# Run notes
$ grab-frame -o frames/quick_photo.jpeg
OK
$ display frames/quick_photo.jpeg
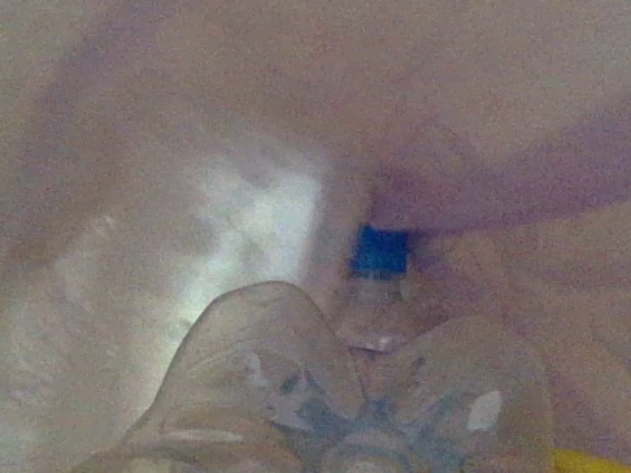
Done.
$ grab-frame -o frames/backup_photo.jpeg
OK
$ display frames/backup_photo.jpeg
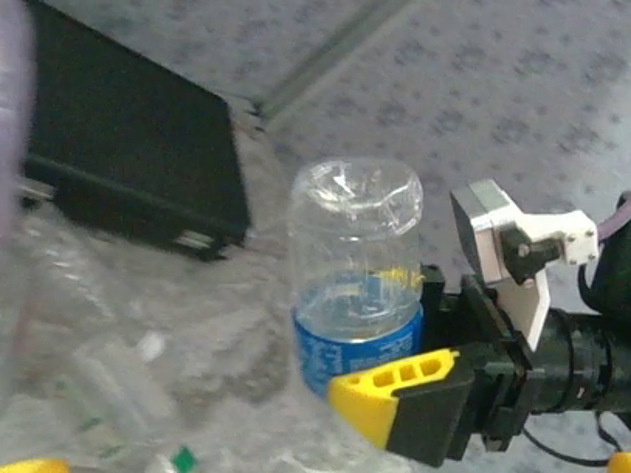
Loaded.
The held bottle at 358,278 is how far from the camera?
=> 28.8 cm
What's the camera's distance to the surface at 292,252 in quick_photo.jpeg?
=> 23.4 cm
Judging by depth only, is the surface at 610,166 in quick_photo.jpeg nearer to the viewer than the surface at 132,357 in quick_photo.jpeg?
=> yes
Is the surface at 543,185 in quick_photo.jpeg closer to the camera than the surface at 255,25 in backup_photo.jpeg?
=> yes
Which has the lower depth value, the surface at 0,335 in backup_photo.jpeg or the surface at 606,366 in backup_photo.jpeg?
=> the surface at 606,366 in backup_photo.jpeg
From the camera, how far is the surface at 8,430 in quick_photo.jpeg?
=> 25.1 cm
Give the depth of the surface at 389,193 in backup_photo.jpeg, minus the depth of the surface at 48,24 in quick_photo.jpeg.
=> 16.6 cm
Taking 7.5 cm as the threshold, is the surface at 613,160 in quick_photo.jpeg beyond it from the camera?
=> yes
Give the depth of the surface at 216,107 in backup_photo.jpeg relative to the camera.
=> 72.4 cm
